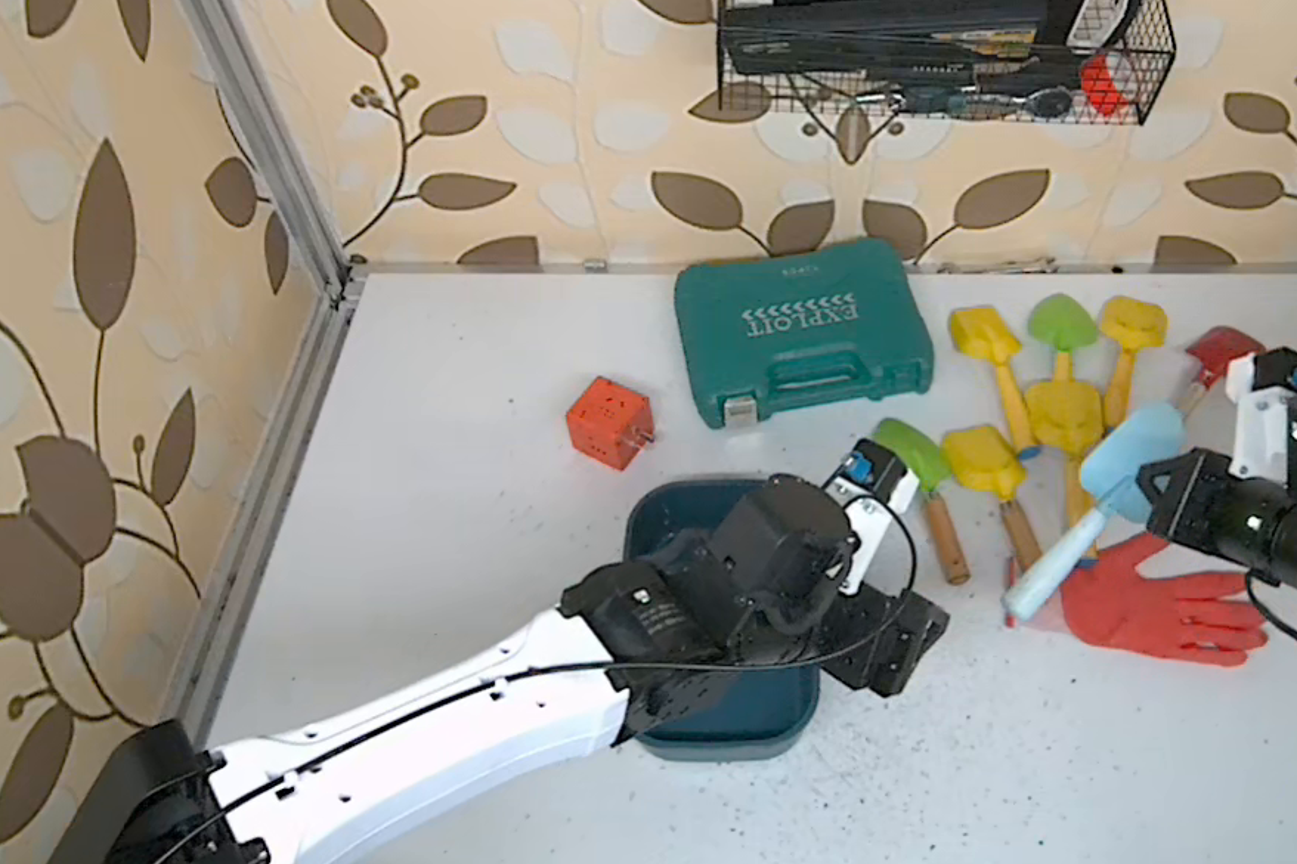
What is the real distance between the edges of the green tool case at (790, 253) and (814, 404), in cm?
16.8
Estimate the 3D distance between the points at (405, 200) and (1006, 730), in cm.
83.0
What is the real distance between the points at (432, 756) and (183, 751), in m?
0.10
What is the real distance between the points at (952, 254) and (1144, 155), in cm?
23.4
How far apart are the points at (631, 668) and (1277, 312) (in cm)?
92.1
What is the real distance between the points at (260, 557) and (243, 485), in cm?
12.2
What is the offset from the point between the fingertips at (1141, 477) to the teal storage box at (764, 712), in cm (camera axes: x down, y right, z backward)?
18.2, -28.4, -1.8
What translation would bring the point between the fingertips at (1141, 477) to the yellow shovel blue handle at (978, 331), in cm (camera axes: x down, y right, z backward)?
-12.4, -6.2, -33.6
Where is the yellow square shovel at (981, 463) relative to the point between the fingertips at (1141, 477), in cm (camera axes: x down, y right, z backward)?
0.5, -8.2, -20.7
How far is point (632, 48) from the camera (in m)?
1.02
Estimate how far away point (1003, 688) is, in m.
0.92
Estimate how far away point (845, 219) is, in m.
1.21
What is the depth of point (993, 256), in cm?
125.0
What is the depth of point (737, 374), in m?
1.09
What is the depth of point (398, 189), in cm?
118.6
